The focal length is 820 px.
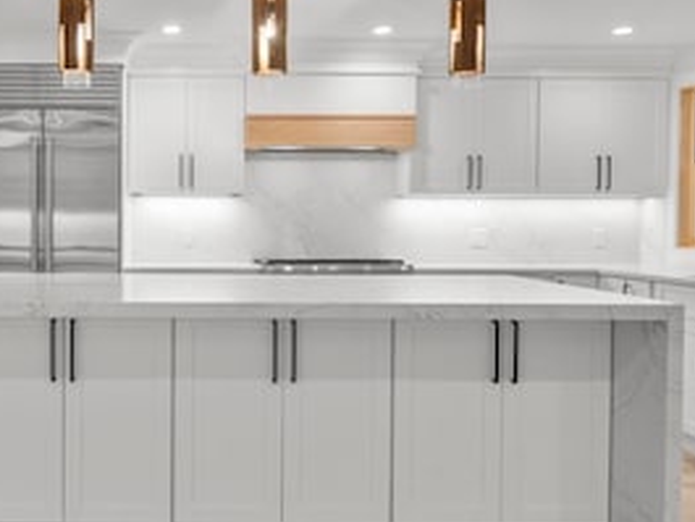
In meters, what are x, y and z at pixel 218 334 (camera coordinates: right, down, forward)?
(-0.44, 0.25, 2.73)

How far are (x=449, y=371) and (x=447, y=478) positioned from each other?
37 centimetres

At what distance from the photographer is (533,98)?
569cm

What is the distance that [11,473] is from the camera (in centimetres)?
263

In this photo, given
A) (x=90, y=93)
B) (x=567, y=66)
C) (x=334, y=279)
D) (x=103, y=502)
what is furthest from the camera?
(x=567, y=66)

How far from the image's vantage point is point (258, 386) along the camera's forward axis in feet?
9.09

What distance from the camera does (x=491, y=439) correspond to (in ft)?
9.61

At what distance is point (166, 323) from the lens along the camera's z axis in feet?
8.86

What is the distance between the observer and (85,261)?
480 centimetres

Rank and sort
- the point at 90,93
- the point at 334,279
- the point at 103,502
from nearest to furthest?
1. the point at 103,502
2. the point at 334,279
3. the point at 90,93

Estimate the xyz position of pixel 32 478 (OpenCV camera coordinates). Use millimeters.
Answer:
(-1067, 741, 2641)

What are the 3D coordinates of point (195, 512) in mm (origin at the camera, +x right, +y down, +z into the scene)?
(-524, 854, 2744)

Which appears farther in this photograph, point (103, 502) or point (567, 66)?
point (567, 66)

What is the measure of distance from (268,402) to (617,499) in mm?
1204

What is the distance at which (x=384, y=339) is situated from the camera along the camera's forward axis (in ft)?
9.33

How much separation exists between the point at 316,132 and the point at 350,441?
9.49 feet

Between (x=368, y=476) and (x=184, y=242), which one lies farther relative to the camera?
(x=184, y=242)

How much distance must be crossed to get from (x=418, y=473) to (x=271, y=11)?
1648 mm

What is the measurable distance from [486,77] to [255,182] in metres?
1.66

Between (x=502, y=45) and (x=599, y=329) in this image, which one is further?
(x=502, y=45)

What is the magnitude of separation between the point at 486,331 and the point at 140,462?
4.11 ft

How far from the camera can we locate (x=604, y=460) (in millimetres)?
3001

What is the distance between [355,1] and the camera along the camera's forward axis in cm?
431
